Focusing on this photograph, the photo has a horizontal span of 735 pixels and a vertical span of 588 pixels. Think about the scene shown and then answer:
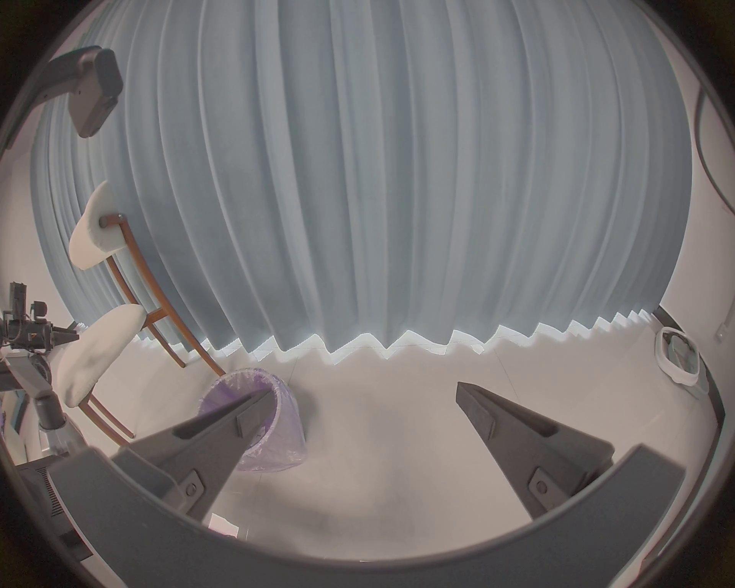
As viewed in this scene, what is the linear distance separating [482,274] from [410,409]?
1.608 ft

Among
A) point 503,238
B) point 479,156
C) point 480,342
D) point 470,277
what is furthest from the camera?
point 480,342

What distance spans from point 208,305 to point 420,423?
0.909 m

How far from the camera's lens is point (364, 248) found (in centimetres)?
60.2

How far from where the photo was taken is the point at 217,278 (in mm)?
596

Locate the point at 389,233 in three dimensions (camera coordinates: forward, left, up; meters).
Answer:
(0.513, -0.059, 0.161)

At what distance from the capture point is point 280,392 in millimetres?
397

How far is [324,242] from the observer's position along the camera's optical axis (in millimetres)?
545

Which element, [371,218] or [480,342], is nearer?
[371,218]

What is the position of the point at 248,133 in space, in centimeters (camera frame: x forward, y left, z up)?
(36.7, 30.0, 40.4)

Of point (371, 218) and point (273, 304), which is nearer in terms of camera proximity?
point (371, 218)

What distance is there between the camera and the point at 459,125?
352mm

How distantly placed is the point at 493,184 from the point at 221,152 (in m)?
0.718

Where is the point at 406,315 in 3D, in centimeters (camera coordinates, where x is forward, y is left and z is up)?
(74.8, -15.1, -8.0)

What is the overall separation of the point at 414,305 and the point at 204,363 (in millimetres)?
987

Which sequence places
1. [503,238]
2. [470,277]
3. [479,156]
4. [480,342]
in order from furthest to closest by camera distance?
1. [480,342]
2. [470,277]
3. [503,238]
4. [479,156]

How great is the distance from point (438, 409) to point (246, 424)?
2.053 ft

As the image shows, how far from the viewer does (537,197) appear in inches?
16.75

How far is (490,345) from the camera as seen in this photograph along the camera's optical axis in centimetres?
72.2

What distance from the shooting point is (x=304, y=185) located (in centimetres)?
43.2

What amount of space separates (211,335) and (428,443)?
3.117 feet

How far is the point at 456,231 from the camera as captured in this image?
19.38 inches

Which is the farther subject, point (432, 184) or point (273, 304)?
point (273, 304)
